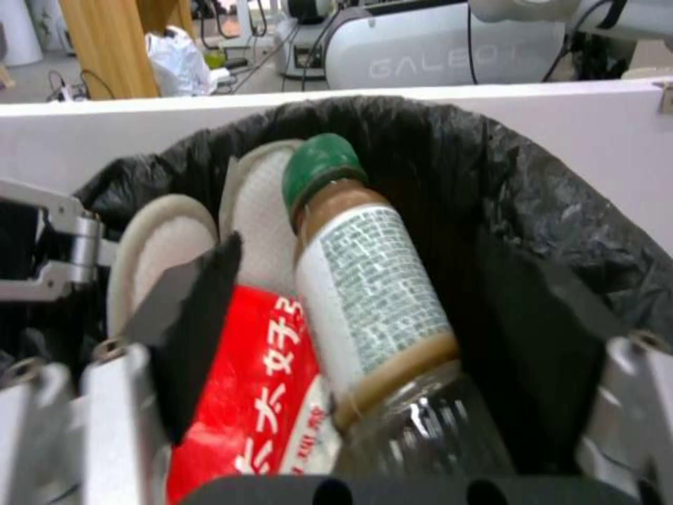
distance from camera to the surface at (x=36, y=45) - 103.6 inches.
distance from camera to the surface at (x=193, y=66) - 71.2 inches.
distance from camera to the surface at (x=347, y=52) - 27.1 inches.
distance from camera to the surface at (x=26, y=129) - 11.4 inches.
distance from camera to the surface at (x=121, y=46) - 64.2 inches.
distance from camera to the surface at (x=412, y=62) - 26.8 inches.
